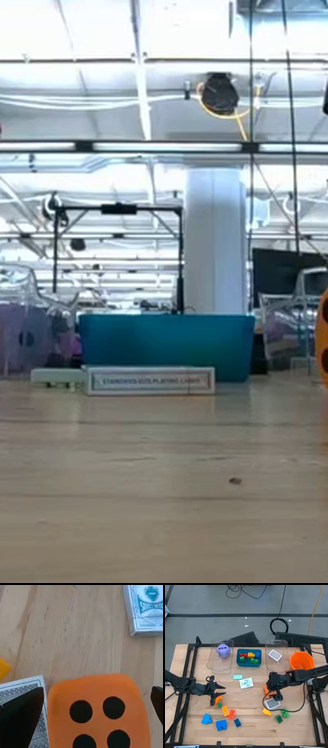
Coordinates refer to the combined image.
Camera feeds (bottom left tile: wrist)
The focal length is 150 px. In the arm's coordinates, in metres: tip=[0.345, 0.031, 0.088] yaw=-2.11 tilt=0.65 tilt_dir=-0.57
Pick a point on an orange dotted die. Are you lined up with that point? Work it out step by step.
Orange dotted die: pixel (98, 709)
Spot straight below the gripper: (90, 700)
Error right in the picture ≈ 0.001 m
Error up in the picture ≈ -0.012 m
Picture right, in the arm's axes = (cos(yaw), sin(yaw)) = (cos(-2.11), sin(-2.11)) = (-0.513, -0.858)
Picture up, in the arm's axes = (-sin(yaw), cos(yaw)) = (0.858, -0.513)
Move = error right × picture right + error up × picture up = 0.001 × (-0.513, -0.858) + (-0.012) × (0.858, -0.513) = (-0.011, 0.005) m
Target = tip + move = (0.345, 0.031) + (-0.011, 0.005) = (0.334, 0.036) m
Distance to move = √((-0.011)² + 0.005²) = 0.012 m
Lined up (within 0.02 m)? 0.012 < 0.02, so yes
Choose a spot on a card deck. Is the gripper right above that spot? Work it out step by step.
Card deck: pixel (8, 694)
Spot straight below the gripper: (90, 700)
Error right in the picture ≈ -0.096 m
Error up in the picture ≈ 0.005 m
Picture right, in the arm's axes = (cos(yaw), sin(yaw)) = (cos(-2.11), sin(-2.11)) = (-0.513, -0.858)
Picture up, in the arm's axes = (-sin(yaw), cos(yaw)) = (0.858, -0.513)
Move = error right × picture right + error up × picture up = -0.096 × (-0.513, -0.858) + 0.005 × (0.858, -0.513) = (0.054, 0.080) m
Target = tip + move = (0.345, 0.031) + (0.054, 0.080) = (0.399, 0.111) m
Distance to move = √(0.054² + 0.080²) = 0.097 m
Lined up (within 0.02 m)? 0.097 ≥ 0.02, so no
